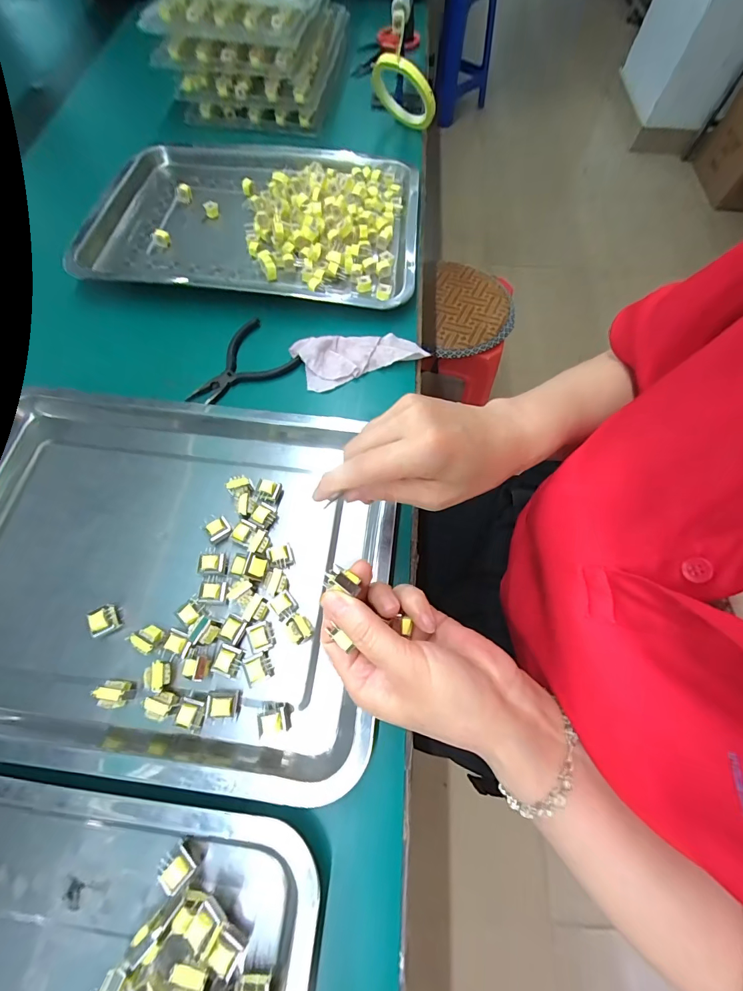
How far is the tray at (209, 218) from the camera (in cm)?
47.1
